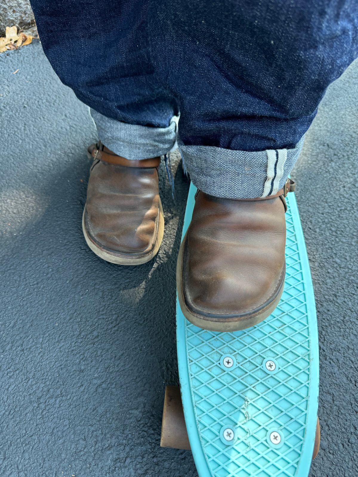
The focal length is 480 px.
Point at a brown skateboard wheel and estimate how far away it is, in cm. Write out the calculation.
Position in the image: (174, 421)
Opposite edges: (171, 386), (175, 448)
Apparent size = sqrt((175 - 171)**2 + (448 - 386)**2) = 62 px
Physical size ~ 6.5 cm
Distance from the camera = focal length * physical size / apparent size = 480 * 6.5 / 62 = 50.3 cm
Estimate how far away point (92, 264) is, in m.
0.632
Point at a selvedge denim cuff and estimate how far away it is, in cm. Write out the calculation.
Position in the image: (238, 170)
Opposite edges: (186, 168), (290, 170)
Apparent size = sqrt((290 - 186)**2 + (170 - 168)**2) = 104 px
Physical size ~ 10.3 cm
Distance from the camera = focal length * physical size / apparent size = 480 * 10.3 / 104 = 47.5 cm
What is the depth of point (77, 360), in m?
0.563
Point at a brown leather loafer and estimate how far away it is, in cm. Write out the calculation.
Position in the image: (232, 261)
Opposite edges: (209, 329), (288, 181)
Apparent size = sqrt((288 - 209)**2 + (329 - 181)**2) = 168 px
Physical size ~ 17.7 cm
Distance from the camera = focal length * physical size / apparent size = 480 * 17.7 / 168 = 50.6 cm
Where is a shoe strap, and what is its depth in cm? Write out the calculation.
Position in the image: (120, 159)
Opposite edges: (88, 151), (158, 165)
Apparent size = sqrt((158 - 88)**2 + (165 - 151)**2) = 71 px
Physical size ~ 9.1 cm
Distance from the camera = focal length * physical size / apparent size = 480 * 9.1 / 71 = 61.5 cm
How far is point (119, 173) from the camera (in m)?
0.614
